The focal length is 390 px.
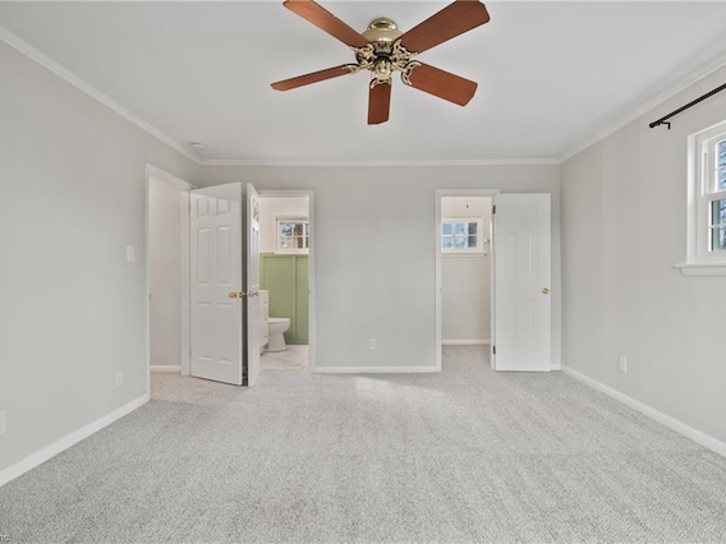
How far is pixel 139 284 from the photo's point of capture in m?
3.33

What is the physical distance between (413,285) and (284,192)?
1802mm

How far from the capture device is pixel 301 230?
6017mm

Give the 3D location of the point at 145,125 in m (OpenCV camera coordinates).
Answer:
(-1.84, -1.24, 3.33)

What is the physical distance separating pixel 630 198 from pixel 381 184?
7.88 feet

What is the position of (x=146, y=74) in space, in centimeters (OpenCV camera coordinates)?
(-139, -127, 252)

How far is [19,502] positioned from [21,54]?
2351 millimetres

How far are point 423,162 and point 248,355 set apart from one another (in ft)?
9.19

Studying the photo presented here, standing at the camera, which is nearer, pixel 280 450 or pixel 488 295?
pixel 280 450

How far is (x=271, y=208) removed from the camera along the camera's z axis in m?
5.91

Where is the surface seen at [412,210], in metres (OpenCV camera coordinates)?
(0.57, -0.71, 4.38)

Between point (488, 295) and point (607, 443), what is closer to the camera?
point (607, 443)

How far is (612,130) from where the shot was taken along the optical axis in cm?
330

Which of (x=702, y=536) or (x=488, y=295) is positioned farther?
(x=488, y=295)

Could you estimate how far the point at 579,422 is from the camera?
9.23 ft

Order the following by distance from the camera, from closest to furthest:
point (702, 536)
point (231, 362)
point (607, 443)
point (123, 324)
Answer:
1. point (702, 536)
2. point (607, 443)
3. point (123, 324)
4. point (231, 362)

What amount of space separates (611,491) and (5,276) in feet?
11.0

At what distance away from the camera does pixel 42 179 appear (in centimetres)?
234

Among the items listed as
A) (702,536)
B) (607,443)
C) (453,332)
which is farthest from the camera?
(453,332)

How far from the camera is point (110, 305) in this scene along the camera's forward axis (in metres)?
2.95

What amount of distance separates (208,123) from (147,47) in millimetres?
1101

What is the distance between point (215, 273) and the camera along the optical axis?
398 centimetres

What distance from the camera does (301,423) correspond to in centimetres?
288
